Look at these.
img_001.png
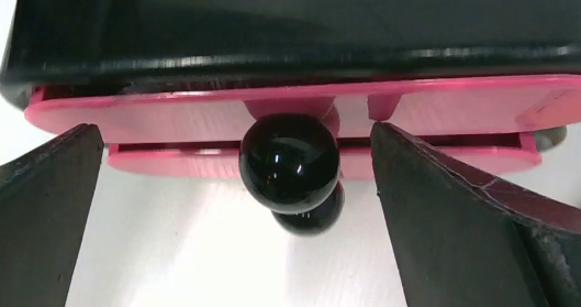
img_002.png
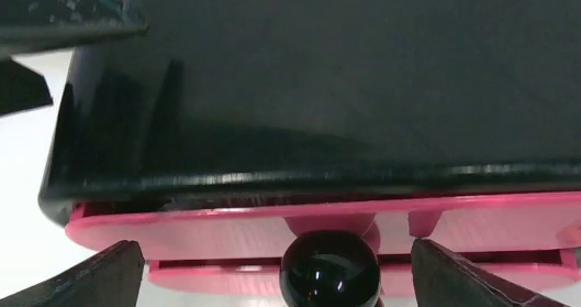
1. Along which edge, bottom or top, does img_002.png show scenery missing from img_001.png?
top
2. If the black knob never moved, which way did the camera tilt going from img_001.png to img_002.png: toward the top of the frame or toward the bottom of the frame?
toward the top of the frame
